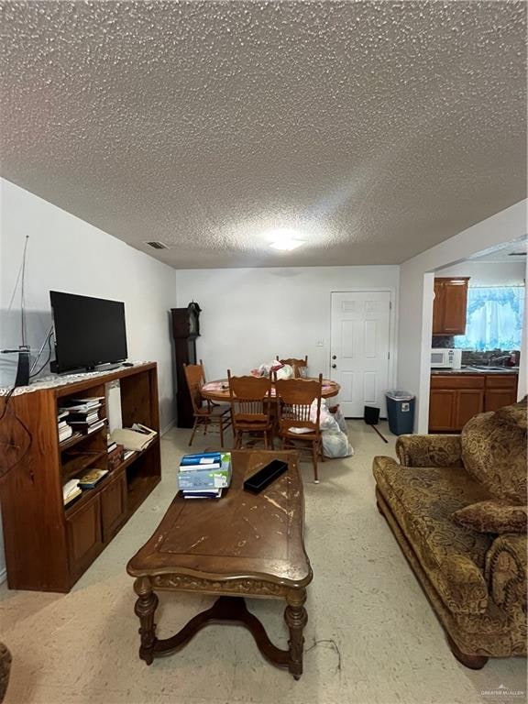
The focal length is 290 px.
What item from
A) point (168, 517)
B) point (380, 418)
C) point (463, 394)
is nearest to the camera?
point (168, 517)

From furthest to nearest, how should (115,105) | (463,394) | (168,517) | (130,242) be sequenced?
(463,394), (130,242), (168,517), (115,105)

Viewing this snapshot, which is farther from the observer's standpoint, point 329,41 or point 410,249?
point 410,249

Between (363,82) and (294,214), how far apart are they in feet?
4.13

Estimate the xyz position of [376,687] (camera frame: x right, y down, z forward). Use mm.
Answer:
(467, 1395, 1225)

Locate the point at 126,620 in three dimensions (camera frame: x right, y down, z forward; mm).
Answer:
(-702, 1374, 1508)

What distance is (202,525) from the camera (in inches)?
56.6

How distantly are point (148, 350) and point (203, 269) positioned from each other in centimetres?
160

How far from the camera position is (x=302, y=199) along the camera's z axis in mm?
2053

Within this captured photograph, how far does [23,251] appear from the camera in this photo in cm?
191

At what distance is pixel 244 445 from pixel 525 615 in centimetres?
278

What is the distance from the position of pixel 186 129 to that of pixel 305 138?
549 millimetres

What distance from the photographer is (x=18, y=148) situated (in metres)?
1.46

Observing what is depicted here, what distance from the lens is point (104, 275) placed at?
9.18 feet

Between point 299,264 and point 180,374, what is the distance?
2.39 metres

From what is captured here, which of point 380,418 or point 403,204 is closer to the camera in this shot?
point 403,204

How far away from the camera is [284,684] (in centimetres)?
123

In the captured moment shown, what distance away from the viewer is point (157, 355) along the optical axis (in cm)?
394

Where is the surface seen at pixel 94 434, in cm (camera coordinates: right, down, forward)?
(-117, 57, 204)

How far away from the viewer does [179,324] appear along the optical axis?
418 centimetres

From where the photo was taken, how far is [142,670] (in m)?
1.28

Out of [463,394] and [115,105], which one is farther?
[463,394]

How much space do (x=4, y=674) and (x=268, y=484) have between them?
48.5 inches
